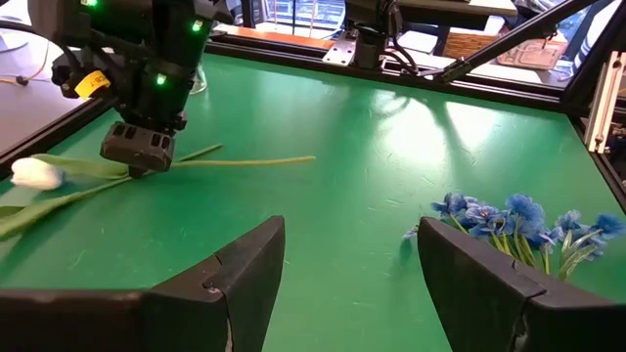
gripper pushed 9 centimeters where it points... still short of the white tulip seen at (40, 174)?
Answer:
yes
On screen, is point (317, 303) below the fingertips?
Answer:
yes
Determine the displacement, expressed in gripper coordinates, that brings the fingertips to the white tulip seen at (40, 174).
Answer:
left: 305 millimeters, down: 54 millimeters and forward: 219 millimeters
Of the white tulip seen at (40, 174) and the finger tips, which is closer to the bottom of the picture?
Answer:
the finger tips
